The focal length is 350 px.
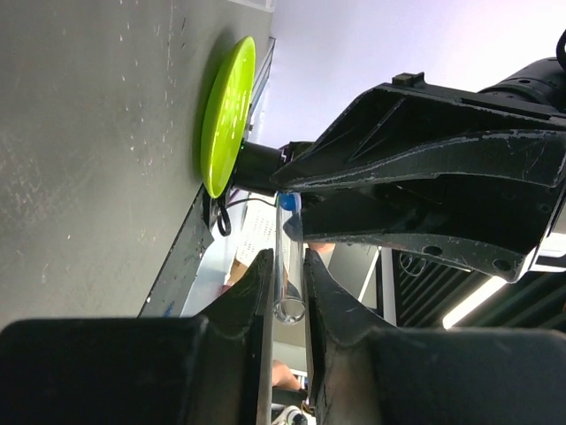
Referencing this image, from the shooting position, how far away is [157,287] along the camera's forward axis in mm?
276

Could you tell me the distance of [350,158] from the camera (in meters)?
0.164

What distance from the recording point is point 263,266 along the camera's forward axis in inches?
4.66

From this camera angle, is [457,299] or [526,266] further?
[457,299]

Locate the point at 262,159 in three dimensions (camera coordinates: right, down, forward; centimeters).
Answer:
(-3.1, -6.6, 42.7)

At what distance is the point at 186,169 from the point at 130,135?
0.115 meters

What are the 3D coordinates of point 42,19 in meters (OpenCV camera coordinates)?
(-0.066, -0.052, 0.092)

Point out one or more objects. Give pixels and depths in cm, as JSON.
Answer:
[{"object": "tube", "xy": [285, 232], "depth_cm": 15.7}]

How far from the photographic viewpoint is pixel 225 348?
4.3 cm

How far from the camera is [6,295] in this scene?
0.106 metres

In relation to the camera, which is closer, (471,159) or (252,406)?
(252,406)

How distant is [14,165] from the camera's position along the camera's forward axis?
96mm

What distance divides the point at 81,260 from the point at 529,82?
0.245m

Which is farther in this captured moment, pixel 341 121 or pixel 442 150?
pixel 341 121

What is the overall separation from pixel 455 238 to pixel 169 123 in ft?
0.571

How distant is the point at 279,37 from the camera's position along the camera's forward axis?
0.636 m

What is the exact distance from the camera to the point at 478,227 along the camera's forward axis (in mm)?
172

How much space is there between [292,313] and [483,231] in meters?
0.109
